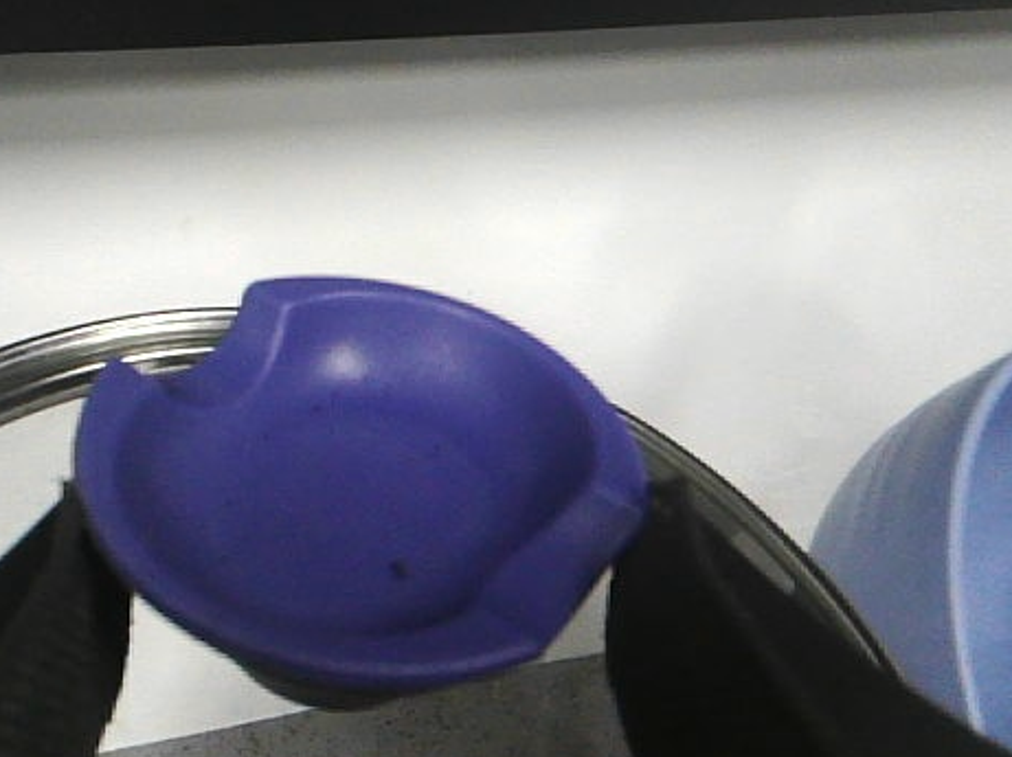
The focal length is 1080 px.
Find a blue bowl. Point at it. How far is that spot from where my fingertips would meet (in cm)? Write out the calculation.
Where the fingertips would meet: pixel (377, 558), depth ≈ 11.6 cm
Blue bowl: pixel (383, 492), depth ≈ 12.4 cm
Ahead = object depth - fingertip depth = 12.4 - 11.6 = 0.8 cm
Right of the fingertips ≈ 0.1 cm
Down from the fingertips ≈ -0.5 cm
Distance = √(ahead² + right² + down²) = √(0.8² + 0.1² + (-0.5)²) = 0.9 cm
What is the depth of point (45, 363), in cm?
18.4
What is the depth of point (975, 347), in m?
0.48
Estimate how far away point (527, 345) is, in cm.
13.3
